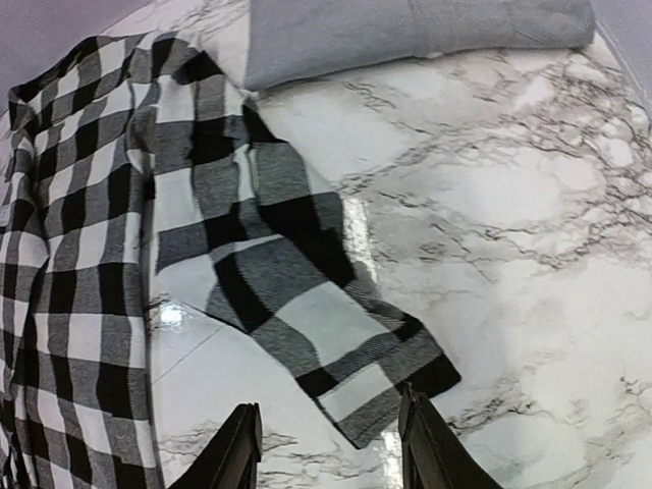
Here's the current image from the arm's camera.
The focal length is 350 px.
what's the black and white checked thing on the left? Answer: looks like a long-sleeved shirt
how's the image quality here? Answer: a bit soft and grainy, with some glare
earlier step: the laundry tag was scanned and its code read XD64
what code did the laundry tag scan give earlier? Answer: the laundry tag's code was XD64.
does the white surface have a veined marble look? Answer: yes, grey marble veins
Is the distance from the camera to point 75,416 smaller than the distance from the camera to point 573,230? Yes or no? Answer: No
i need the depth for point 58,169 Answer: Somewhere near 312 mm.
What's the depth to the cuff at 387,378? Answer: Maybe 165 mm.
